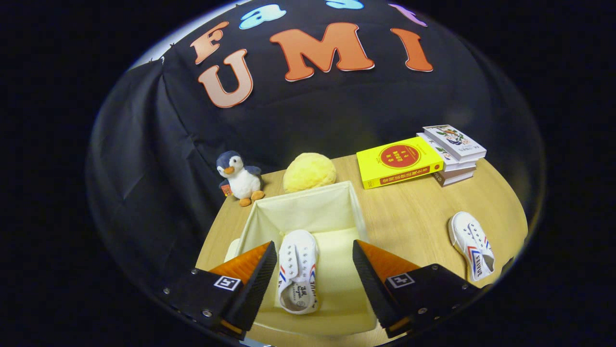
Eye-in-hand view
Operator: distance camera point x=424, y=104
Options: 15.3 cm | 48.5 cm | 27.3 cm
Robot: 48.5 cm
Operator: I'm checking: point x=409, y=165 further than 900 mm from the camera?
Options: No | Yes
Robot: No
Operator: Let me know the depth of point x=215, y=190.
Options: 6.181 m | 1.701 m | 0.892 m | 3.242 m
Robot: 0.892 m
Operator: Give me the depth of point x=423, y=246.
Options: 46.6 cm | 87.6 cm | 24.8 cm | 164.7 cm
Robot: 24.8 cm
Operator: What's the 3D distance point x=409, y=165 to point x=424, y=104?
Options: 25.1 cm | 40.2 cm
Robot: 40.2 cm
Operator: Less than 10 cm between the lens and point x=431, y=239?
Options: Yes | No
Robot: No
